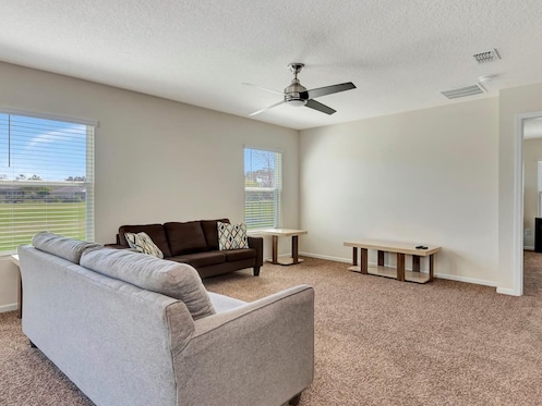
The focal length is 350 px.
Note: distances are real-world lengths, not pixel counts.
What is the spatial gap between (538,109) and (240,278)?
14.2 ft

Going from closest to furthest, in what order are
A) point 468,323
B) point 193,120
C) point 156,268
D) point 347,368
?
1. point 156,268
2. point 347,368
3. point 468,323
4. point 193,120

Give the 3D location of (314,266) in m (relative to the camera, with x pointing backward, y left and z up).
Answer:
(-5.89, -0.75, -1.08)

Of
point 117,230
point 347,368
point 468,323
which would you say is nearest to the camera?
point 347,368

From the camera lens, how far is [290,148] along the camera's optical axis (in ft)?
22.4

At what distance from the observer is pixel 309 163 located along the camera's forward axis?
684cm

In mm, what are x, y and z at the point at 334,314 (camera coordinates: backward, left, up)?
(-3534, -653, -1141)

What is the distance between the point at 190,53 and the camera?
3286 mm

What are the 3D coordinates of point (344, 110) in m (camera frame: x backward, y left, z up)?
(-5.35, -1.14, 1.44)

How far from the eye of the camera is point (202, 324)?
4.78 ft

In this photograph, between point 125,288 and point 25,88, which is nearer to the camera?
point 125,288

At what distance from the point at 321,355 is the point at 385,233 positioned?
3540 mm

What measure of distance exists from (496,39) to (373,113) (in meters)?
2.70

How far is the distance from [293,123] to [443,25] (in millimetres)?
3794

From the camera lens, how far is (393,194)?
563 cm

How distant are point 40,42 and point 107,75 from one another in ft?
2.83

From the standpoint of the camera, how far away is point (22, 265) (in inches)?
111

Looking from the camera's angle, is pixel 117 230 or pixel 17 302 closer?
pixel 17 302

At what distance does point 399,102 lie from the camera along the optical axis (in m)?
4.91

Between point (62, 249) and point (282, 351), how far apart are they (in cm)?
158

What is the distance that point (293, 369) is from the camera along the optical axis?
1889 millimetres

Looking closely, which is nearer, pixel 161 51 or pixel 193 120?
pixel 161 51

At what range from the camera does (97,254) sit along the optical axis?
1966 millimetres
